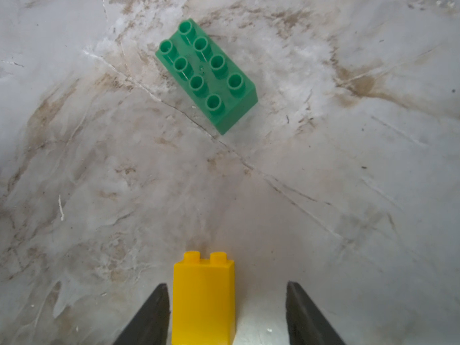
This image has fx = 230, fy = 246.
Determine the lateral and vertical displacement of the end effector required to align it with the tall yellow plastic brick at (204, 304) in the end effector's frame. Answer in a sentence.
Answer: Before approaching the tall yellow plastic brick at (204, 304), the arm must first move 0.014 m to the left and 0.024 m down.
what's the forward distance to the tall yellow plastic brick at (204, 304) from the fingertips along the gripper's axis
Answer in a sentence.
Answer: Along the tool axis, the tall yellow plastic brick at (204, 304) sits beyond the tool tip by 0.013 m.
